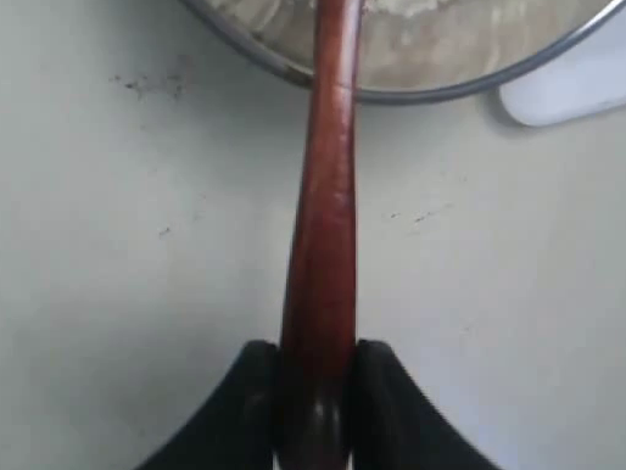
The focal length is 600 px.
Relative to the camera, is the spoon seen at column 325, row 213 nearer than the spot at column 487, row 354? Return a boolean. true
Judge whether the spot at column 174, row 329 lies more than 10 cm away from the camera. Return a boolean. true
